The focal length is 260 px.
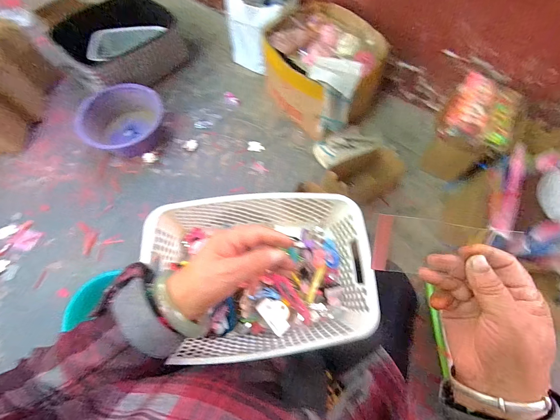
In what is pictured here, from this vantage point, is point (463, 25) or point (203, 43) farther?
point (203, 43)

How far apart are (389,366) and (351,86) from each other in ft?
2.406

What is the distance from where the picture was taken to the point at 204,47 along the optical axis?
4.186 feet

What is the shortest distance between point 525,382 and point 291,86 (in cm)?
88.8

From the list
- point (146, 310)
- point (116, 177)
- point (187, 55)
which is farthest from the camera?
point (187, 55)

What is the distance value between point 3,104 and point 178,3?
99.8 cm

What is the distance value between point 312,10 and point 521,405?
3.744 ft

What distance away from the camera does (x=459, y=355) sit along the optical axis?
0.229 meters

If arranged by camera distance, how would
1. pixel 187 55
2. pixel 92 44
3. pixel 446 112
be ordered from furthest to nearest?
pixel 187 55
pixel 92 44
pixel 446 112

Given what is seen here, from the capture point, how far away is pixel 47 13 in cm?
105.2

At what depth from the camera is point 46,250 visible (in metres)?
0.855

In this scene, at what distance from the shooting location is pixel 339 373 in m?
0.342

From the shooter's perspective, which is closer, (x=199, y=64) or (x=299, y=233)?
(x=299, y=233)

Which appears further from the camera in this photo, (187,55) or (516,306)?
(187,55)

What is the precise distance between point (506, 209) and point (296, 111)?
2.226ft

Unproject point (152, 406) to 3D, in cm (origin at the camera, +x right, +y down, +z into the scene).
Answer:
(-9.9, 15.4, 20.1)

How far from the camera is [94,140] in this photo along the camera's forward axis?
0.935 m

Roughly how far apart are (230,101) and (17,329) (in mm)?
1075

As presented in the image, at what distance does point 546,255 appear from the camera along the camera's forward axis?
56.8 centimetres

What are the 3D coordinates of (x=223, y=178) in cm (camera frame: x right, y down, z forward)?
(-20.8, -11.6, 95.0)

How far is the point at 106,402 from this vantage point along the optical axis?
0.671 feet

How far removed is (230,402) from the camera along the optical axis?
21.3 centimetres

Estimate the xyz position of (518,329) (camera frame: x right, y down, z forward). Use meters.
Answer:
(0.179, 0.090, 0.193)
